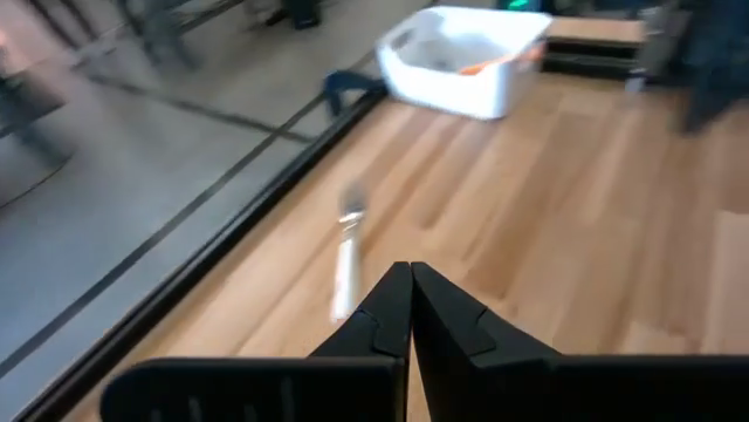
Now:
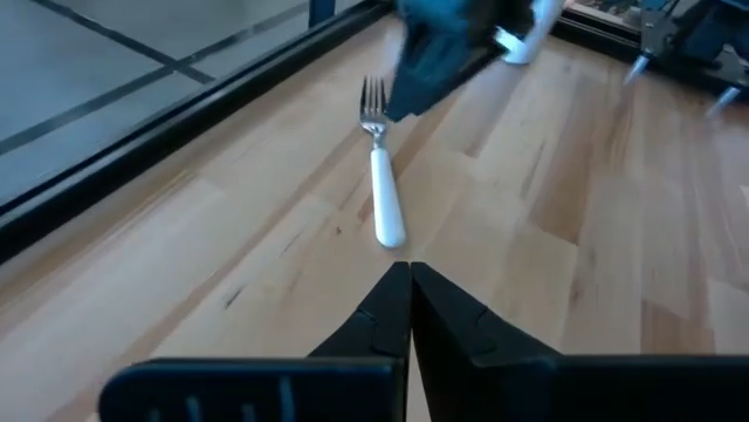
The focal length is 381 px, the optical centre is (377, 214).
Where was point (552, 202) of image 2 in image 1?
[491, 262]
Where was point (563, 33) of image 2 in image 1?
[554, 68]
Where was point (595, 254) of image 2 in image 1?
[518, 309]
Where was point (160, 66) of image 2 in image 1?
[267, 135]
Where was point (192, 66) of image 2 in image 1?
[290, 130]
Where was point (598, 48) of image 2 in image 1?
[591, 75]
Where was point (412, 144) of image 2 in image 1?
[380, 227]
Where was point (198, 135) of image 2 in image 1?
[232, 248]
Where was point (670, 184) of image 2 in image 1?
[626, 223]
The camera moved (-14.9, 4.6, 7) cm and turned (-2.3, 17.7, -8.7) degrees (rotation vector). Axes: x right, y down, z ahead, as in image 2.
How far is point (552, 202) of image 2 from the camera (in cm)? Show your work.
Same point in image 1: (491, 262)
Lens distortion: small
Corrected for the turn = (491, 262) rotated by (2.3, -17.7, 8.7) degrees = (363, 252)
Shift in x = 363 - 552 = -189 px
Pixels from centre = 363 - 377 = -14 px
Depth = (focal length * move right - pixels from centre * move ahead) / shift = (381 * (-14.9) - (-14) * 7) / (-189) = (-5676.9 - (-98)) / (-189) = -5578.9 / (-189) = 29.5 cm
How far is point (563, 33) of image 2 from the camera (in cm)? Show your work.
Same point in image 1: (554, 68)
Lens distortion: small
Corrected for the turn = (554, 68) rotated by (2.3, -17.7, 8.7) degrees = (446, 83)
Shift in x = 446 - 563 = -117 px
Pixels from centre = 446 - 377 = 69 px
Depth = (focal length * move right - pixels from centre * move ahead) / shift = (381 * (-14.9) - 69 * 7) / (-117) = (-5676.9 - 483) / (-117) = -6159.9 / (-117) = 52.6 cm
